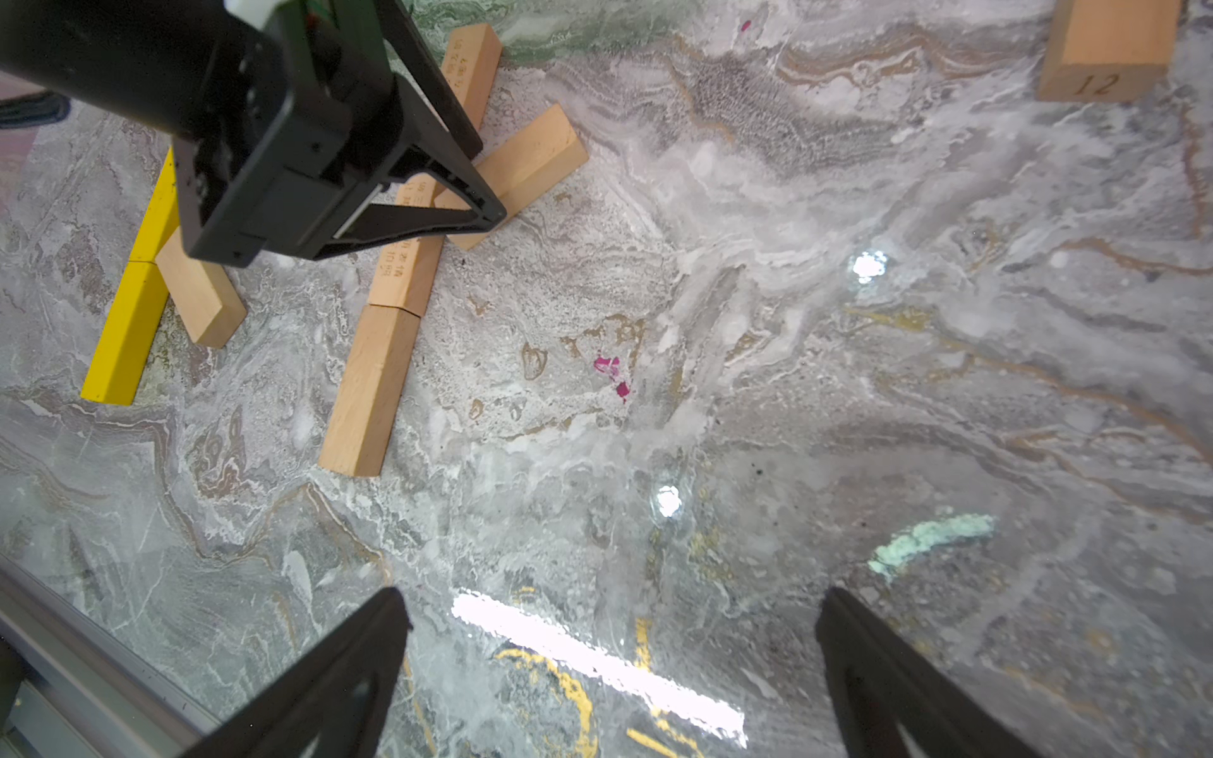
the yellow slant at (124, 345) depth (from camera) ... 28.1 cm
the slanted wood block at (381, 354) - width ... 2.8 cm
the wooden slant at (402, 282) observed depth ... 20.6 cm
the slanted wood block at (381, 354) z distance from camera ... 20.1 cm
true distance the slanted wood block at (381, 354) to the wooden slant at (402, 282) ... 3.4 cm
